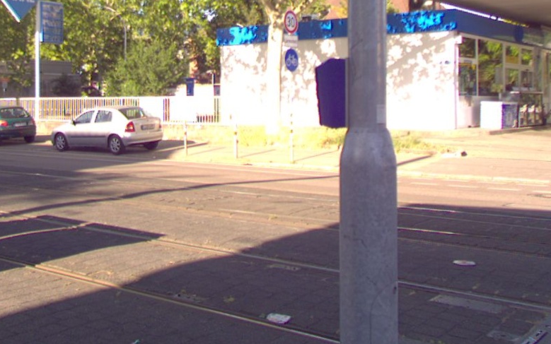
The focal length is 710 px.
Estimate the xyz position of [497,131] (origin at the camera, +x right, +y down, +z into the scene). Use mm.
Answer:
(6929, -1305, 23541)

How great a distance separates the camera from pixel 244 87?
2819cm

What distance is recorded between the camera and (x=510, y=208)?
9335 millimetres

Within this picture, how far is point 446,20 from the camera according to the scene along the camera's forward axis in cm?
2336

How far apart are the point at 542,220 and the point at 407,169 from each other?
8083 mm

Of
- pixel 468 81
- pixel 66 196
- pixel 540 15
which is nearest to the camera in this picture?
pixel 66 196

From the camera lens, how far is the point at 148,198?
9.89 metres

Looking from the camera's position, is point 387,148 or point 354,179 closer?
point 354,179

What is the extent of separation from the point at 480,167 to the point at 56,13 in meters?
21.4

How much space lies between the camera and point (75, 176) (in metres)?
12.7

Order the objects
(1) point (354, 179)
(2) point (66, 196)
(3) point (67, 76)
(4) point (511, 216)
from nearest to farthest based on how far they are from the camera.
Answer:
(4) point (511, 216), (2) point (66, 196), (1) point (354, 179), (3) point (67, 76)

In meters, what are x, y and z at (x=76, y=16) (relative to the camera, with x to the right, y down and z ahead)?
(-17.09, -12.91, 58.23)

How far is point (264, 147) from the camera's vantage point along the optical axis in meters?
21.3

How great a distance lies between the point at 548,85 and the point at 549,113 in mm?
1199

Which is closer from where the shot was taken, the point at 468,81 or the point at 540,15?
the point at 468,81

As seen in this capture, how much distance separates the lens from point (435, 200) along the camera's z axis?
10.4m

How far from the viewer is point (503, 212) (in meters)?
9.10

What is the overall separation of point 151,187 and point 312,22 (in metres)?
15.9

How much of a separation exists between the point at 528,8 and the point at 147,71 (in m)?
15.7

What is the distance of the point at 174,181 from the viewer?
39.7 feet

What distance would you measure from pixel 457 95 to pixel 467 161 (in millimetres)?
6971

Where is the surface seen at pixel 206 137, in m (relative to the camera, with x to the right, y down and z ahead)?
(-2.39, -1.17, 24.27)

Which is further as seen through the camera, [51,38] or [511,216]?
[51,38]
